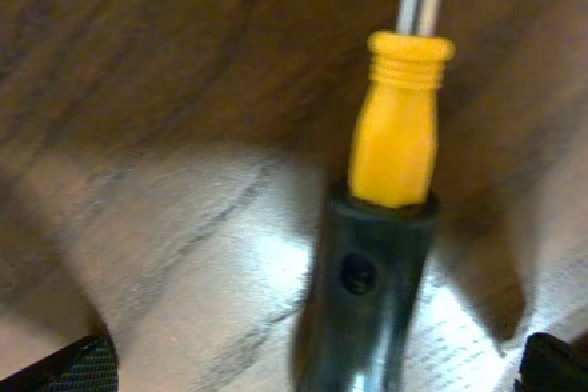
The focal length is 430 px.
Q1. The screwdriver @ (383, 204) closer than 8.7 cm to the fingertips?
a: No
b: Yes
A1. b: Yes

